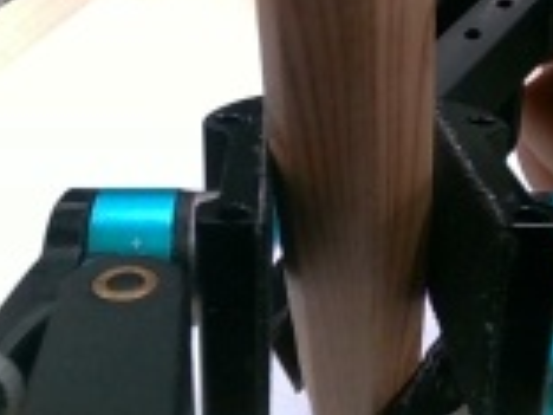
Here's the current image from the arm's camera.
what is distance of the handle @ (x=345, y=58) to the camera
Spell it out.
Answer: Seven centimetres
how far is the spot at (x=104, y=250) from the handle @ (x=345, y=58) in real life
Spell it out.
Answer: Three centimetres
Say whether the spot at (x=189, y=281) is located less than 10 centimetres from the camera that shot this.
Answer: Yes
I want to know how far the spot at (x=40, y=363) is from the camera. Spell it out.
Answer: Six centimetres
